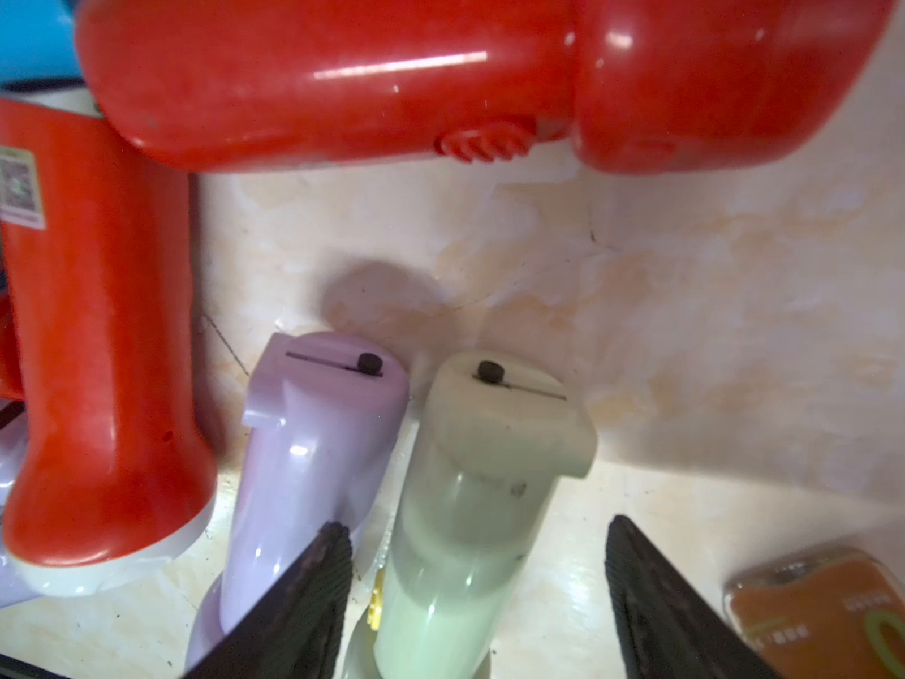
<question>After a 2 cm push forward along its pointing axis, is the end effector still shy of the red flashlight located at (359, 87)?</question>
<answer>No</answer>
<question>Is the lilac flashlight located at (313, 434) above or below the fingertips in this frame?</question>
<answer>Above</answer>
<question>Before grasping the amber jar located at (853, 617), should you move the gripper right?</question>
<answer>Yes</answer>
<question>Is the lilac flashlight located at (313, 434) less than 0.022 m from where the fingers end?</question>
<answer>No</answer>
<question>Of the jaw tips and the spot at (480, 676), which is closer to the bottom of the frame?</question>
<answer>The spot at (480, 676)</answer>
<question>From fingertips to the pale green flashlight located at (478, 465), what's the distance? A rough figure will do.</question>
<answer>3 cm</answer>
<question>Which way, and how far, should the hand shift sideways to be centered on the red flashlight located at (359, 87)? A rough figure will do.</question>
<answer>2 cm to the left</answer>
